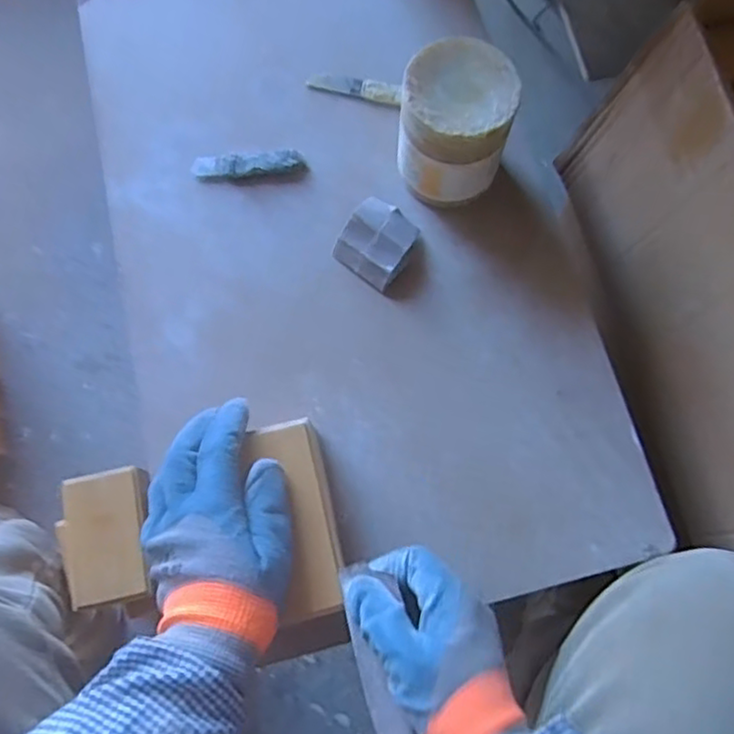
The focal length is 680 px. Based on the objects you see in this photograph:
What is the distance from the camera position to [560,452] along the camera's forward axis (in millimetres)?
513

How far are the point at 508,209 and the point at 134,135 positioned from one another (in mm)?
323

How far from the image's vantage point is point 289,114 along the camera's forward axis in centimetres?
58.5

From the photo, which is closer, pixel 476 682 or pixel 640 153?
pixel 476 682

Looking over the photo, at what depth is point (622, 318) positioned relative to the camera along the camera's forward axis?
59.8 cm

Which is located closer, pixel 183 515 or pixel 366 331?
pixel 183 515

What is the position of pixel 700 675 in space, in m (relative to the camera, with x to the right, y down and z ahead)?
(0.185, 0.171, 0.381)

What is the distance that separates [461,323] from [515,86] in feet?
0.58

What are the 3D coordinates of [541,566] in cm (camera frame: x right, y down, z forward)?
(12.3, 14.1, 48.3)

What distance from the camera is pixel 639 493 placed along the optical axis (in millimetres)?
504

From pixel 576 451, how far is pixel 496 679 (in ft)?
0.62

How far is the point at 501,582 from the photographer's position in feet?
1.55

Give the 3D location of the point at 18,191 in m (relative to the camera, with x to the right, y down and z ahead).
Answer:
(-0.490, -0.247, 0.952)

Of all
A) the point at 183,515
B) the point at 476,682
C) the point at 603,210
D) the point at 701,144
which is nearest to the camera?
the point at 476,682

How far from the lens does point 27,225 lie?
94.6 cm

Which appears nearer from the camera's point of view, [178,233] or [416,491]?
[416,491]

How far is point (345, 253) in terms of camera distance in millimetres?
538

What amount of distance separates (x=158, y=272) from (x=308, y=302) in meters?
0.12

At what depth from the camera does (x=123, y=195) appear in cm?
55.9

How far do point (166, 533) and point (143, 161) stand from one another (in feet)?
1.03

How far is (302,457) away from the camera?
457 millimetres

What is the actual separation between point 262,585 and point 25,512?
61.1 centimetres

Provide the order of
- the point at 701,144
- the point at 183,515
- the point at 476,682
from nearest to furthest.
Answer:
the point at 476,682 → the point at 183,515 → the point at 701,144
